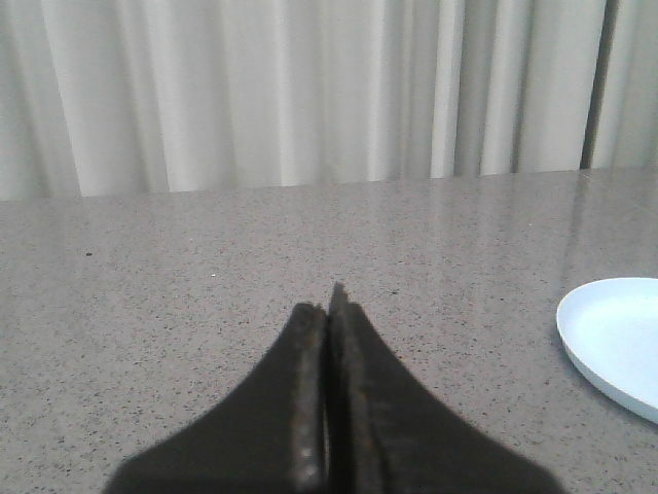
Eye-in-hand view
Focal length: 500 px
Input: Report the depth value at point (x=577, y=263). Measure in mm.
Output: 527 millimeters.
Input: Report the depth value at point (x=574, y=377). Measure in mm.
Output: 369 millimeters.
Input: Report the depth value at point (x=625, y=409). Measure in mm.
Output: 337 millimeters.
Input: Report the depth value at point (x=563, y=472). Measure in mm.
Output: 295 millimeters.
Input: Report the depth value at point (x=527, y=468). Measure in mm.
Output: 61 millimeters.
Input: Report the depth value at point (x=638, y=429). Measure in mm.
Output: 322 millimeters.
